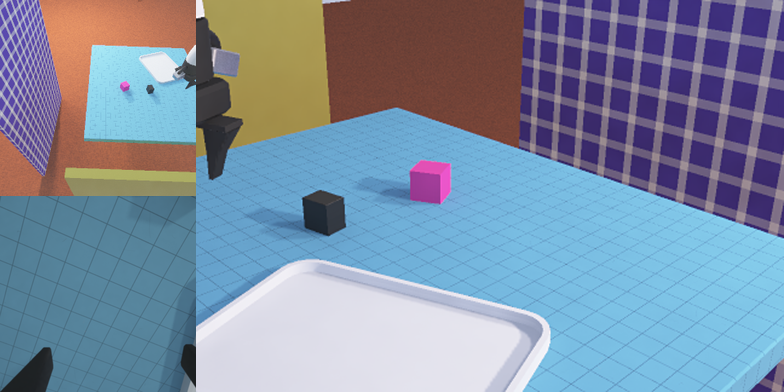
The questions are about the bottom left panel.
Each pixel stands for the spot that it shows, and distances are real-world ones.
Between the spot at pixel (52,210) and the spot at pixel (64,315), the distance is 104 millimeters.
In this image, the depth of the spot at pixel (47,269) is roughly 168 millimeters.
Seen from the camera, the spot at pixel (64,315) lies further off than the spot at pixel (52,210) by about 35 millimeters.
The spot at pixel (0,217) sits 152 millimeters from the camera.
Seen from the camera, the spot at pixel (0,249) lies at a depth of 162 millimeters.
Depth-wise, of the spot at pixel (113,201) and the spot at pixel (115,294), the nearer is the spot at pixel (113,201).
